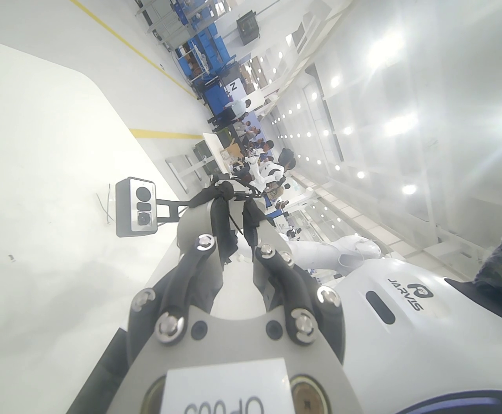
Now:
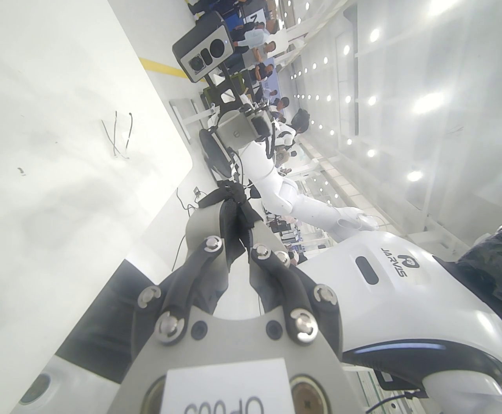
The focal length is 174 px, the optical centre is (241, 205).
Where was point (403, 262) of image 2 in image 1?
[415, 293]
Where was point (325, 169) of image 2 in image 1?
[321, 195]
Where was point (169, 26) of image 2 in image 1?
[162, 102]
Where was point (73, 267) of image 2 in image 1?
[55, 356]
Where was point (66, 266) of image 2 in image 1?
[47, 356]
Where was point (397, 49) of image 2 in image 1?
[357, 89]
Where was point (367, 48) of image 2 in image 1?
[331, 92]
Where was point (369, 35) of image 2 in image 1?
[330, 83]
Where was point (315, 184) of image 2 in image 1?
[315, 211]
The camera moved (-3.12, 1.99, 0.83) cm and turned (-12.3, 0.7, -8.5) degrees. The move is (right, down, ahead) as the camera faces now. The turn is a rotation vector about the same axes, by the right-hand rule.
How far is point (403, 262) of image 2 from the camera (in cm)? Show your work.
Match in image 1: (415, 293)
Lens distortion: small
Without the rotation = (415, 293) rotated by (12.3, -0.7, 8.5) degrees = (385, 271)
Disparity in x = 385 - 403 = -18 px
Pixels from centre = 385 - 241 = 144 px
Depth = (focal length · move right - pixels from centre · move ahead) / disparity = (174 · (-3.12) - 144 · 0.83) / (-18) = (-542.88 - 119.52) / (-18) = -662.4 / (-18) = 36.8 cm
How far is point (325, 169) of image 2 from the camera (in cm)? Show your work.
Match in image 1: (321, 195)
Lens distortion: small
Without the rotation = (321, 195) rotated by (12.3, -0.7, 8.5) degrees = (324, 169)
Disparity in x = 324 - 325 = -1 px, too small to triangulate
Depth by eye ≈ 617.2 cm
